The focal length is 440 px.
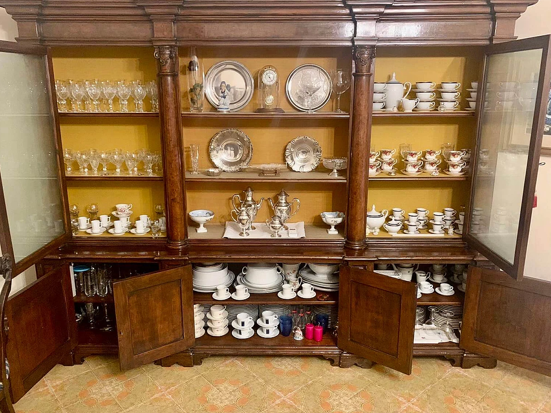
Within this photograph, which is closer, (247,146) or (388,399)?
(388,399)

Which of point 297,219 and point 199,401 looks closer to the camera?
point 199,401

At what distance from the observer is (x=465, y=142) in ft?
10.3

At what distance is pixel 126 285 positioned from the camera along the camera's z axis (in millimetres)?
2635

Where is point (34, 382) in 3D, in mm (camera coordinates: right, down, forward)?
(-1408, 1028, 2577)

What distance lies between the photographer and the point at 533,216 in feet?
10.3

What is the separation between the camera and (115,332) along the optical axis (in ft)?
10.6

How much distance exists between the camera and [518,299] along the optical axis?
2.71 meters

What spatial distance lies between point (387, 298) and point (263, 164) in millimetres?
1271

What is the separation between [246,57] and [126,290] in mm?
1742

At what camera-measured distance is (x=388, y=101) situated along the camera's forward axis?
298cm

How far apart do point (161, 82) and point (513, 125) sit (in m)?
2.12

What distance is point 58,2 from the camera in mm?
2618

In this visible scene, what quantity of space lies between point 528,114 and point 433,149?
0.81m

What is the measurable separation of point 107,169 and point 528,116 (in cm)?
271

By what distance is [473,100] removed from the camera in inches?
116

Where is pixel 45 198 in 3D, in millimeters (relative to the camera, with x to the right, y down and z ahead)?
(-1490, -49, 2856)

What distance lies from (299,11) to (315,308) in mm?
2031

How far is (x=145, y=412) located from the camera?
2.60 meters

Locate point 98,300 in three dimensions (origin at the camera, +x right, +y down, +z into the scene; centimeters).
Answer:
(-121, 65, 304)
